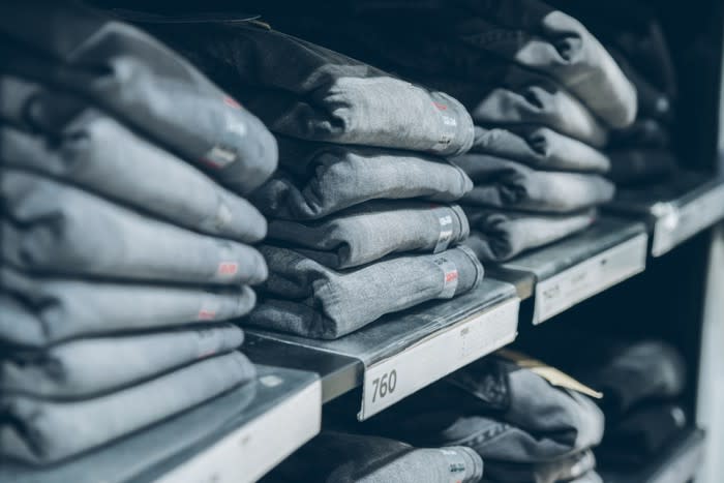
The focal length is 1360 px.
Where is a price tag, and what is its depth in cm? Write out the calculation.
Pixel: (439, 357)
Opposite edges: (362, 398), (517, 311)
Size in pixels = √((517 − 362)² + (398 − 311)²) = 178 px
Actual size ≈ 17.8 cm
Distance = focal length × actual size / size in pixels = 1360 × 17.8 / 178 = 136.0 cm
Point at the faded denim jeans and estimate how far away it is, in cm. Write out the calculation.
Pixel: (323, 91)
Opposite edges: (158, 29), (472, 141)
Size in pixels = √((472 − 158)² + (141 − 29)²) = 333 px
Actual size ≈ 32.0 cm
Distance = focal length × actual size / size in pixels = 1360 × 32.0 / 333 = 130.7 cm
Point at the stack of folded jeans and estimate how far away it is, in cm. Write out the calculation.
Pixel: (347, 181)
Opposite edges: (266, 26), (412, 305)
Size in pixels = √((412 − 266)² + (305 − 26)²) = 315 px
Actual size ≈ 30.4 cm
Distance = focal length × actual size / size in pixels = 1360 × 30.4 / 315 = 131.3 cm
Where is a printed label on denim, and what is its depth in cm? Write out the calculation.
Pixel: (444, 229)
Opposite edges: (443, 250), (444, 207)
Size in pixels = √((444 − 443)² + (250 − 207)²) = 43 px
Actual size ≈ 4.7 cm
Distance = focal length × actual size / size in pixels = 1360 × 4.7 / 43 = 148.7 cm
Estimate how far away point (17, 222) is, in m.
0.992
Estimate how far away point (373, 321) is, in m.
1.367
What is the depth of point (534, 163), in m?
1.631
